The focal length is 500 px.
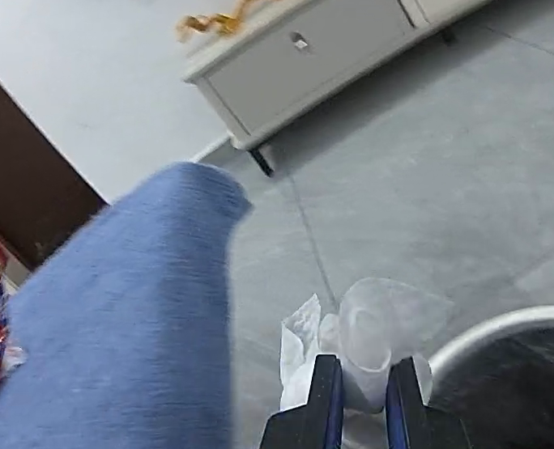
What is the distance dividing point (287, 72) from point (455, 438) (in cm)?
140.6

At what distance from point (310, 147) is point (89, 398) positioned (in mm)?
1278

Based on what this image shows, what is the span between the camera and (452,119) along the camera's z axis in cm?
118.0

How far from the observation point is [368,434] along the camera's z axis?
0.413 feet

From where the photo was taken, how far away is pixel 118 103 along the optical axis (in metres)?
1.701

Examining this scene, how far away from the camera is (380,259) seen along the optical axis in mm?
977

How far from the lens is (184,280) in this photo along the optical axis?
38.2cm

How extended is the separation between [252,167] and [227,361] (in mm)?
1367

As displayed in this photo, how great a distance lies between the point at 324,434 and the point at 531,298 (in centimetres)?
71.9

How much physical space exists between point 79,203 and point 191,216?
2308mm

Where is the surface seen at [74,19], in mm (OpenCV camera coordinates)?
(-718, -696, 1518)

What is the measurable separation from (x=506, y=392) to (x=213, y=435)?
298 mm

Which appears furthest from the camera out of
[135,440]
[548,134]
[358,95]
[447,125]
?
[358,95]

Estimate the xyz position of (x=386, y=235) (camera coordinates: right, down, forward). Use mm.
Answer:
(227, 23, 1016)

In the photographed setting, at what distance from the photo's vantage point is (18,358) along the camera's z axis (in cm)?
46.2

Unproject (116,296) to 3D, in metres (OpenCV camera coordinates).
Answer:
(-0.139, 0.060, 0.410)

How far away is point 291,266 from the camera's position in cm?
114.4

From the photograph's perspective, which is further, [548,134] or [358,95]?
[358,95]

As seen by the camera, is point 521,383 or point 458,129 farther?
point 458,129

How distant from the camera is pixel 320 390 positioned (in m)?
0.105

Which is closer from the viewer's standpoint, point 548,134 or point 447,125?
point 548,134

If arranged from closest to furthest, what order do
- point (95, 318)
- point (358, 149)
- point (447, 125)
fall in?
point (95, 318) → point (447, 125) → point (358, 149)

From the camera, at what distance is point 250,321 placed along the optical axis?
1086mm
